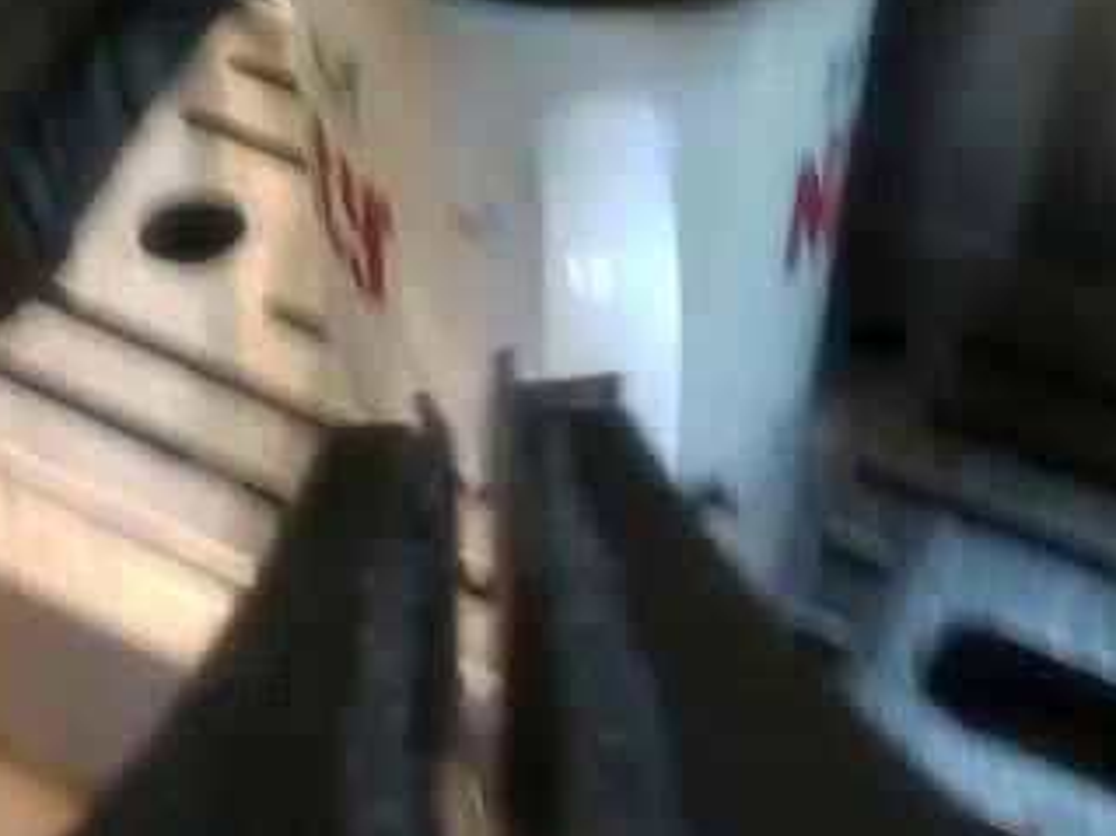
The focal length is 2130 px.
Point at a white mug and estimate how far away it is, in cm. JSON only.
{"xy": [585, 141], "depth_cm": 25.8}
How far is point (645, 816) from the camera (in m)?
0.077
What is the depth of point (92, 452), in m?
0.333
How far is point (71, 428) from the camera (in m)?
0.336
